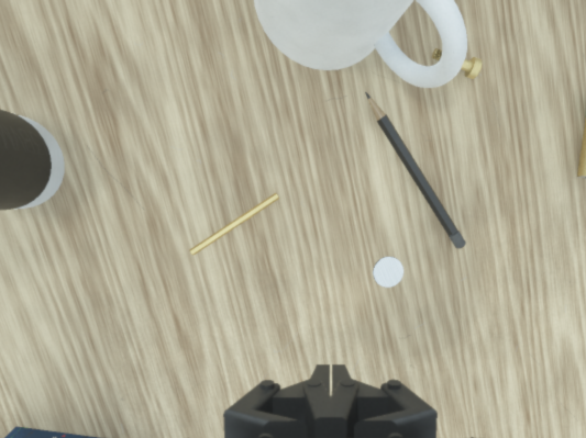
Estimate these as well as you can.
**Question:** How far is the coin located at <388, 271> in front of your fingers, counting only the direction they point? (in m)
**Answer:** About 0.115m along the axis.

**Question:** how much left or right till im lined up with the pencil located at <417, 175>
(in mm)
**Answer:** Roughly 52mm right for the pencil located at <417, 175>.

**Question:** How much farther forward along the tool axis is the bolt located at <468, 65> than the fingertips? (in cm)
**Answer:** 11.4cm from the fingertips.

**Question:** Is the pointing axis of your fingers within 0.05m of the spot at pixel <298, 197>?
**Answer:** No

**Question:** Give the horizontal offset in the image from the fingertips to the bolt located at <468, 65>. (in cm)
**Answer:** Approximately 8.1cm right.

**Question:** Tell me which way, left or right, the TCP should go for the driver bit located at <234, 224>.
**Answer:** I'd say left.

